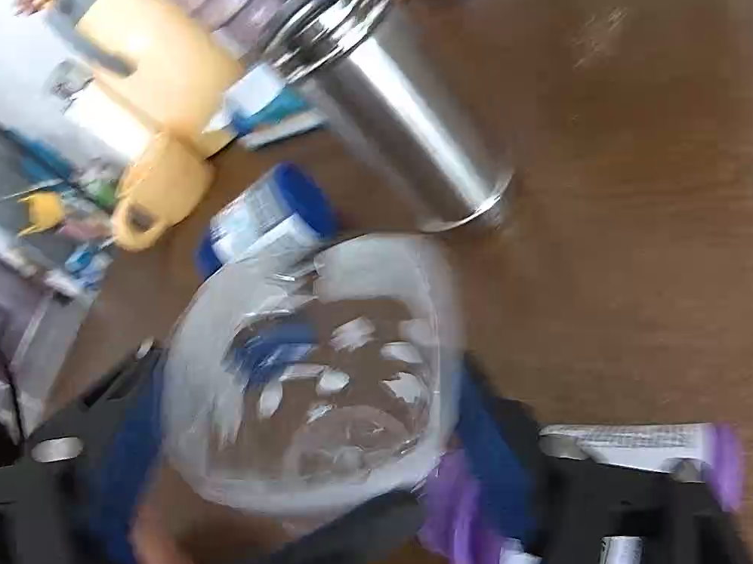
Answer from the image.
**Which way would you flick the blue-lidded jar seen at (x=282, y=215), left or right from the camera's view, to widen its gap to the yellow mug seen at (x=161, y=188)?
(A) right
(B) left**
(A) right

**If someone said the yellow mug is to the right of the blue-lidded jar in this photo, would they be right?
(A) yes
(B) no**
(B) no

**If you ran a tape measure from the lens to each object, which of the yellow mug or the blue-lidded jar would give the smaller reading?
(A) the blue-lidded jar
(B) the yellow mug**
(A) the blue-lidded jar

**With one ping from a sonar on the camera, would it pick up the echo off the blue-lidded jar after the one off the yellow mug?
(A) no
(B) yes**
(A) no

